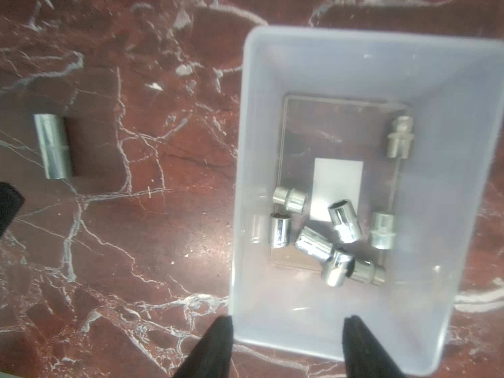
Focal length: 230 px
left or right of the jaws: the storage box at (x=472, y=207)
Right, judging by the image.

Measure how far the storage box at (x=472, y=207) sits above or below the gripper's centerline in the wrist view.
Shift 0.040 meters up to line up.

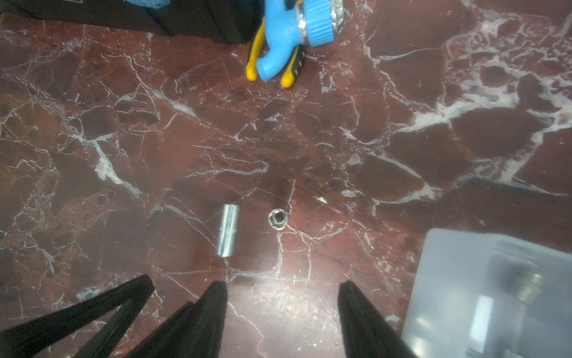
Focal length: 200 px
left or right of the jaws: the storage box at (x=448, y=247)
Right, judging by the image.

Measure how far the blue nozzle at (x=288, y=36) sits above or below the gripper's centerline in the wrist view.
Shift 0.112 meters up to line up.

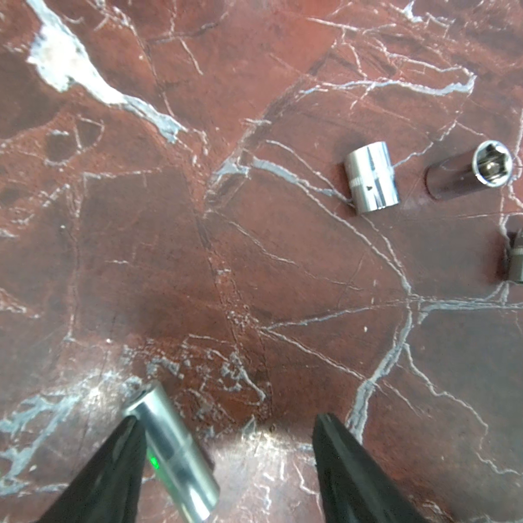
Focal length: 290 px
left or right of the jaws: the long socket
Left, judging by the image.

